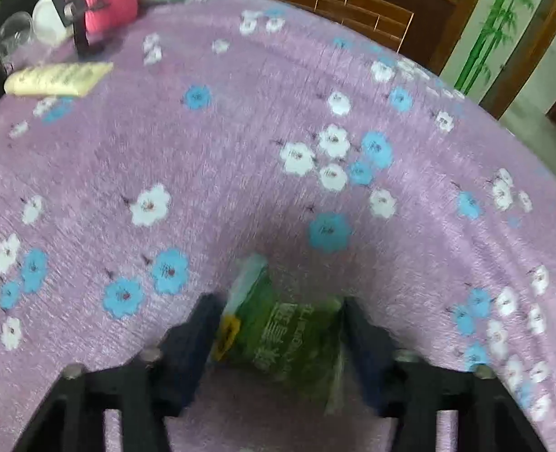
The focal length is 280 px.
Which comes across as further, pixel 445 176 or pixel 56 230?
pixel 445 176

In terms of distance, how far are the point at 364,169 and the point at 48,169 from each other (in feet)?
0.71

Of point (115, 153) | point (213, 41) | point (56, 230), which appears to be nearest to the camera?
point (56, 230)

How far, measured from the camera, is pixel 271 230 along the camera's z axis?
14.4 cm

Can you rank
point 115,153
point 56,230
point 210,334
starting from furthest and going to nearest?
point 115,153
point 56,230
point 210,334

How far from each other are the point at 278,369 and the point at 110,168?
0.484 ft

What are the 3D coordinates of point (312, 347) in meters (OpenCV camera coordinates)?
(0.013, 0.044, 0.095)

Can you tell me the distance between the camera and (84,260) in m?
0.12

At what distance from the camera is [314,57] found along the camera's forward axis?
8.44 inches

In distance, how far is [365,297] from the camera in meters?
0.13

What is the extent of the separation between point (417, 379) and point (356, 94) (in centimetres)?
20.3

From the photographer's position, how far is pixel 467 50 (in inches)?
24.76

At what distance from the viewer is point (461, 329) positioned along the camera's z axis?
12.5 cm

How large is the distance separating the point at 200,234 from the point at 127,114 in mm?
114

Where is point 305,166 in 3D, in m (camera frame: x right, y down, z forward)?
(0.016, -0.036, 0.167)

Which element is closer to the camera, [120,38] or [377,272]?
[377,272]

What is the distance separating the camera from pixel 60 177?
0.14m

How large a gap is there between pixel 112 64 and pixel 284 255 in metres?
0.24

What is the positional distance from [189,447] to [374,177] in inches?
7.11

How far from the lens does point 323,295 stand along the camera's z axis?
131 millimetres

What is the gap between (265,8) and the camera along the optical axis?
0.25m

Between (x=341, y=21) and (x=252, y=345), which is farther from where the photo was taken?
(x=341, y=21)

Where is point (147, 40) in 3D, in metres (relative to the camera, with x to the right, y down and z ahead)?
(-0.137, -0.196, 0.223)
